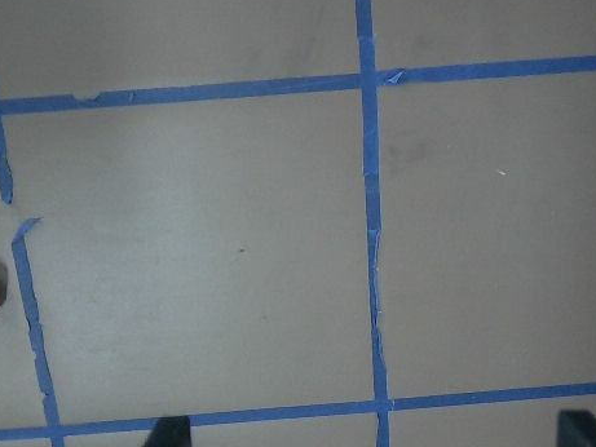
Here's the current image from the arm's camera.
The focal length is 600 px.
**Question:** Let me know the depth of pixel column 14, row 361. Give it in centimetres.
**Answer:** 45 centimetres.

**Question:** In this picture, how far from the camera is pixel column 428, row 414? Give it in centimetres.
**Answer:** 46 centimetres.

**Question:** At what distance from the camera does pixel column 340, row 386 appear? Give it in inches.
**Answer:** 18 inches.

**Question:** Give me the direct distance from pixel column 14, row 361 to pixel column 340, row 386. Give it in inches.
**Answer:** 9 inches.

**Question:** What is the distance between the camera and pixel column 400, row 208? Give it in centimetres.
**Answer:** 41 centimetres.

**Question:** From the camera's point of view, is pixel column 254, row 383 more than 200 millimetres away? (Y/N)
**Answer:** Y.

